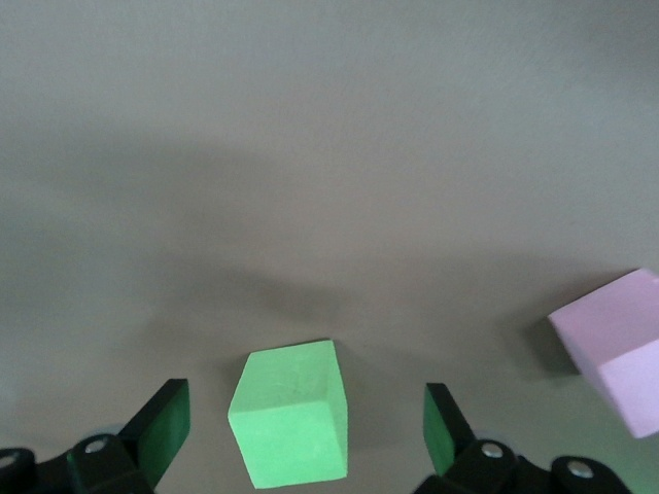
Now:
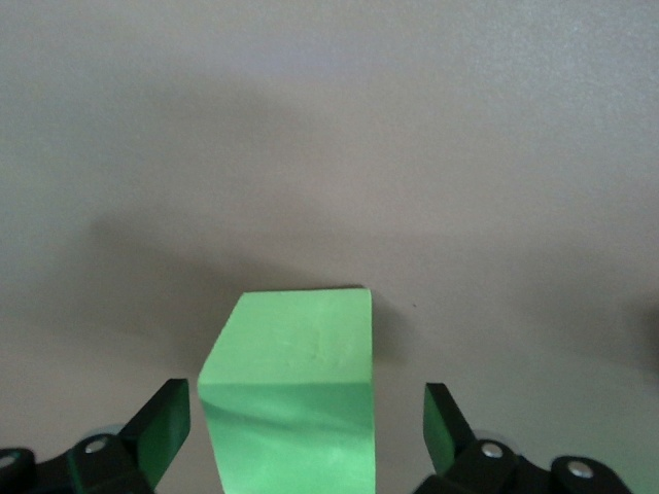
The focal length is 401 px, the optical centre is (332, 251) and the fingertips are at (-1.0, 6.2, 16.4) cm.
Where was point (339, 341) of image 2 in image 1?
[311, 378]
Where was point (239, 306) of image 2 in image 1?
[248, 362]
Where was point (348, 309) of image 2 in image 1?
[318, 355]
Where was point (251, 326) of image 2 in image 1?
[257, 377]
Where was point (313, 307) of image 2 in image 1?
[295, 357]
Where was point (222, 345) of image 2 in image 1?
[240, 389]
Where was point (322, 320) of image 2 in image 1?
[301, 365]
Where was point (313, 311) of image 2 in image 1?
[295, 360]
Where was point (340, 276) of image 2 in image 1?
[312, 333]
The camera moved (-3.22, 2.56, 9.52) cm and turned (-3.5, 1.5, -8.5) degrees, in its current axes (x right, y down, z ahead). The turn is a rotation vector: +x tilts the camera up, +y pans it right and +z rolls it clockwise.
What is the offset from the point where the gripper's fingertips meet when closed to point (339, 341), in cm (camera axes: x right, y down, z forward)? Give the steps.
In image 1: (311, 378)
Lens distortion: small
With the camera's turn undone = (311, 378) rotated by (3.5, -1.5, 8.5) degrees = (284, 347)
Shift in x = 284 - 339 = -55 px
Pixels from centre = 284 - 332 = -48 px
Depth = (focal length * move right - pixels from centre * move ahead) / shift = (401 * (-3.22) - (-48) * 9.52) / (-55) = (-1291.22 - (-456.96)) / (-55) = -834.26 / (-55) = 15.2 cm
Right of the camera = (x - centre x) * depth / focal length = (339 - 332) * 15.2 / 401 = 0.3 cm
Down from the camera = (y - centre y) * depth / focal length = (341 - 251) * 15.2 / 401 = 3.4 cm
Offset = (right, down, depth) - fingertips = (0.3, 3.4, 15.2) - (-1.0, 6.2, 16.4) = (1.3, -2.8, -1.2) cm
Would closing now pinch that exact spot? no
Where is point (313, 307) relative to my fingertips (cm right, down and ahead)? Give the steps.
In image 1: (295, 357)
Lens distortion: small
With the camera's turn undone = (295, 357) rotated by (3.5, -1.5, 8.5) degrees = (272, 324)
Shift in x = 272 - 313 = -41 px
Pixels from centre = 272 - 332 = -60 px
Depth = (focal length * move right - pixels from centre * move ahead) / shift = (401 * (-3.22) - (-60) * 9.52) / (-41) = (-1291.22 - (-571.2)) / (-41) = -720.02 / (-41) = 17.6 cm
Right of the camera = (x - centre x) * depth / focal length = (313 - 332) * 17.6 / 401 = -0.8 cm
Down from the camera = (y - centre y) * depth / focal length = (307 - 251) * 17.6 / 401 = 2.5 cm
Offset = (right, down, depth) - fingertips = (-0.8, 2.5, 17.6) - (-1.0, 6.2, 16.4) = (0.2, -3.7, 1.2) cm
Would closing now pinch that exact spot? no
